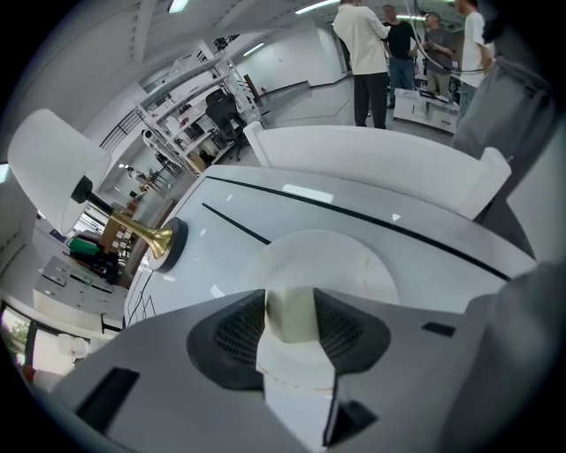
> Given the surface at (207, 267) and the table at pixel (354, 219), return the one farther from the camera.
The surface at (207, 267), it's more distant.
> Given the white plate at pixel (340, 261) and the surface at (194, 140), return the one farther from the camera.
The surface at (194, 140), it's more distant.
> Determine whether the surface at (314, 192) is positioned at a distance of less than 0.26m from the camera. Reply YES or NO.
YES
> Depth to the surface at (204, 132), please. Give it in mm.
It's about 2166mm away.
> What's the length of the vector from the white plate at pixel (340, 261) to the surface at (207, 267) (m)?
approx 0.191m
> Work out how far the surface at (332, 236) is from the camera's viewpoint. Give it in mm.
Somewhere near 132mm.
